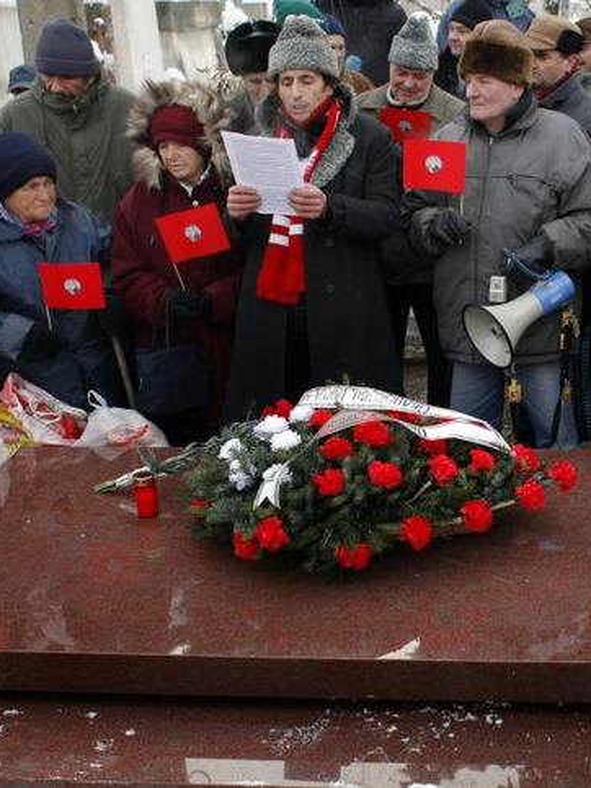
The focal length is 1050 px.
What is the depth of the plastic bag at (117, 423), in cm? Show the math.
Edge pixels: (85, 425), (168, 445)
Physical size ~ 34.3 cm
Size in the image = sqrt((168 - 85)**2 + (445 - 425)**2) = 85 px
Distance = focal length * physical size / size in the image = 1050 * 34.3 / 85 = 423.7 cm
